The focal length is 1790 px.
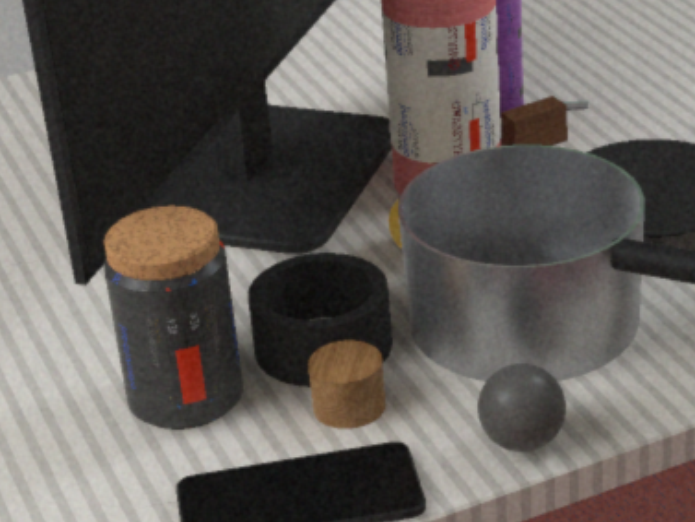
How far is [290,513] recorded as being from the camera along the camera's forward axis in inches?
43.43

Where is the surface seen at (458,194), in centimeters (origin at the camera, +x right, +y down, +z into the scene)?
(8.1, -4.8, 130.8)

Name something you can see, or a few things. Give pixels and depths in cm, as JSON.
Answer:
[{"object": "bottle", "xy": [437, 2], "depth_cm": 133.3}, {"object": "pot", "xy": [548, 225], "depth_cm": 132.9}, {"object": "jar", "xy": [174, 318], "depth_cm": 114.8}, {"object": "cylinder", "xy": [347, 384], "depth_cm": 116.7}]

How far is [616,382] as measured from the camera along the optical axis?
1205mm

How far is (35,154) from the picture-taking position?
5.096ft

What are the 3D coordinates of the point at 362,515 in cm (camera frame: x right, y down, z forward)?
(0.9, 15.5, 109.6)

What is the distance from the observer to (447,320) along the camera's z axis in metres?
1.208

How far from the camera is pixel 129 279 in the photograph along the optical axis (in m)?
1.144

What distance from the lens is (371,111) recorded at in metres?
1.577

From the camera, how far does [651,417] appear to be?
1168mm

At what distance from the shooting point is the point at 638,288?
1.235m
